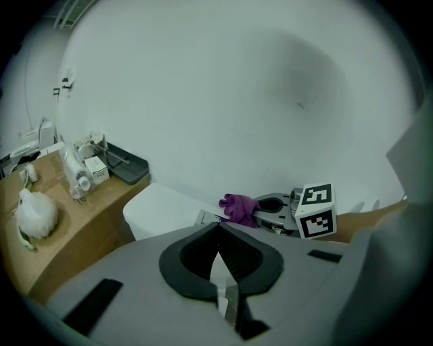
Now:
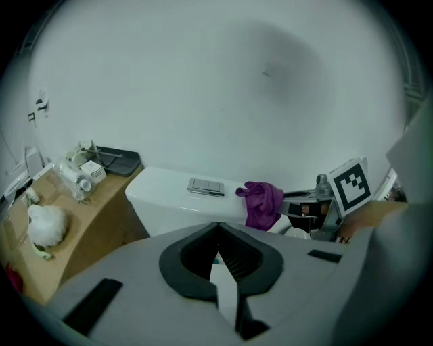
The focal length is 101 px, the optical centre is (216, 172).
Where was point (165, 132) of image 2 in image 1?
[180, 146]
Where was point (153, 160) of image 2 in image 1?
[162, 173]
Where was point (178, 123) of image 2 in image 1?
[197, 140]
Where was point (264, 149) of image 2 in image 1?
[284, 184]
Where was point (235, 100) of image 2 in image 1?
[263, 127]
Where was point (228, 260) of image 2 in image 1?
on the gripper
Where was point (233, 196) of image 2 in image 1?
hidden
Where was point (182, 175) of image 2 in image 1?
[191, 201]
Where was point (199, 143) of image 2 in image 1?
[215, 166]
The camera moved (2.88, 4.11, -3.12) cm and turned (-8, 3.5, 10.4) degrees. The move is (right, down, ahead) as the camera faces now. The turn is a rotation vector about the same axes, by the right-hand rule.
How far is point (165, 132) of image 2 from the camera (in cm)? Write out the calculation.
Same point in image 1: (180, 146)
Lens distortion: too large to triangulate
Depth ≈ 31.8 cm
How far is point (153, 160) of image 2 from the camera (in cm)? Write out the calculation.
Same point in image 1: (162, 173)
Lens distortion: too large to triangulate
Depth ≈ 37.8 cm
